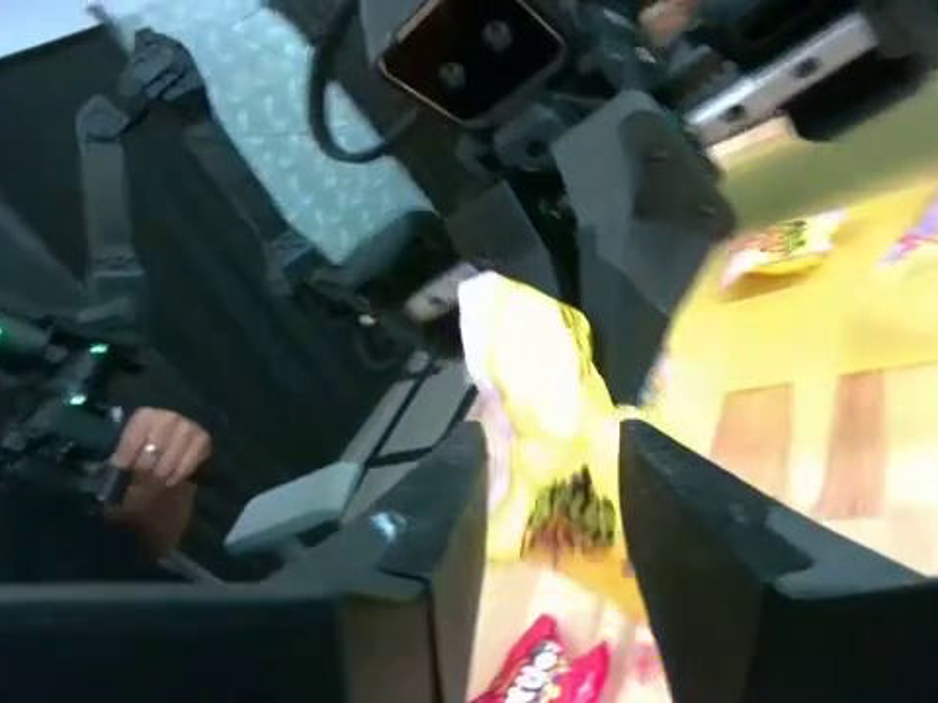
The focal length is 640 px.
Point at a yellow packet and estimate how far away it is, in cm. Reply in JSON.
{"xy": [780, 250], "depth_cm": 41.8}
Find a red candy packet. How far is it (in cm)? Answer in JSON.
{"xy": [538, 647], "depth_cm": 30.4}
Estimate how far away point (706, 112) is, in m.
0.186
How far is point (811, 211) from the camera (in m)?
0.448
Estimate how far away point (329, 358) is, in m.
2.773
